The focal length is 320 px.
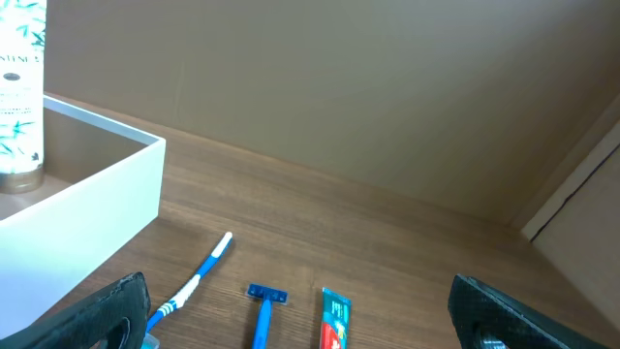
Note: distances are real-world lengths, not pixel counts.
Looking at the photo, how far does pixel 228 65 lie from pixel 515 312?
0.56m

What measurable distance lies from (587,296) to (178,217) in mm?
667

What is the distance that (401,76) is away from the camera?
554mm

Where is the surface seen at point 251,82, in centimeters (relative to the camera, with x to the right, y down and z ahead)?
(-10.0, -16.3, 56.5)

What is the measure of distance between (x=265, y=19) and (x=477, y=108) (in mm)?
408

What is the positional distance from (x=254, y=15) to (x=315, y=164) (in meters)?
0.29

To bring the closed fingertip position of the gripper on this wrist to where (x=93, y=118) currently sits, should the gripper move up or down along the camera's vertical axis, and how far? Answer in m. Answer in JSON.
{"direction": "up", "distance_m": 0.095}

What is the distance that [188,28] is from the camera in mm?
526

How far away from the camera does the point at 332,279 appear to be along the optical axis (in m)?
0.37

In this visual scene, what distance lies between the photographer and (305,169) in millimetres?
624

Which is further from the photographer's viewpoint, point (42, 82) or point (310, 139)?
point (310, 139)

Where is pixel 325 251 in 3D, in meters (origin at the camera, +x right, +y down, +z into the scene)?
(0.024, 0.103, 0.415)

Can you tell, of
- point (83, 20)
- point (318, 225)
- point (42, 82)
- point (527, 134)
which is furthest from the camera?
point (527, 134)

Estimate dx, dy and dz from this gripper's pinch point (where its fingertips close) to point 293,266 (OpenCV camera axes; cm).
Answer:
(-1.6, 7.5, 27.8)

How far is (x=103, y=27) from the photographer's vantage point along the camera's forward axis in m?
0.53

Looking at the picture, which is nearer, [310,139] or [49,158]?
[49,158]

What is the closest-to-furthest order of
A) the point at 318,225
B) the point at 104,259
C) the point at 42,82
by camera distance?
1. the point at 104,259
2. the point at 42,82
3. the point at 318,225

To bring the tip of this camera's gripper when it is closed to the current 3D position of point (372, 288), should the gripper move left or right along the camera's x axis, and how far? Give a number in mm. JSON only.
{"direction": "right", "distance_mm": 80}

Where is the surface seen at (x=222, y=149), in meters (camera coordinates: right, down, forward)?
(-0.159, -0.045, 0.590)

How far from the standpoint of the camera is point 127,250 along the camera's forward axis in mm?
319

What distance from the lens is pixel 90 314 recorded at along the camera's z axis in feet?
0.22

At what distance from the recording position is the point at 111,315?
2.93 inches

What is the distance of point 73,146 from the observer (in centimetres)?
35.7

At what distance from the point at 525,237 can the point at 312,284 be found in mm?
562

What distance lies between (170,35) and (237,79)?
131mm

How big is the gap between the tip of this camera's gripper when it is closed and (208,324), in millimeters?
223

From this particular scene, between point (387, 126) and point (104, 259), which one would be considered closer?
point (104, 259)
